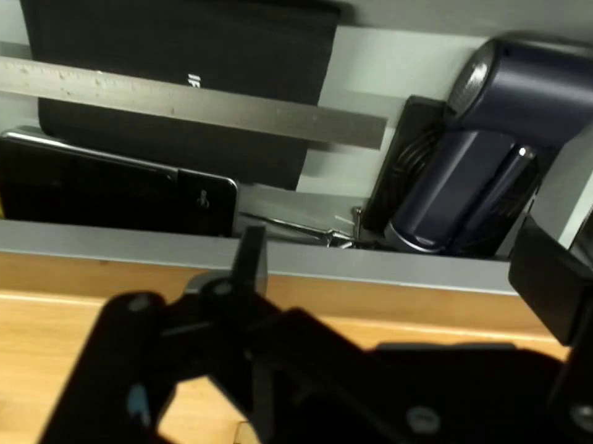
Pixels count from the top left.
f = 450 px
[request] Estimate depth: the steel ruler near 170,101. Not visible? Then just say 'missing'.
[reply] 32.7 centimeters
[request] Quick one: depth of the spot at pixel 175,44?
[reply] 30.5 centimeters
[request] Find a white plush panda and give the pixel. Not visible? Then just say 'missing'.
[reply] missing
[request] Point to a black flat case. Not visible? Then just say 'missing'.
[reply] 178,36
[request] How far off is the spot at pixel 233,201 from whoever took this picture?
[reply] 37.8 centimeters
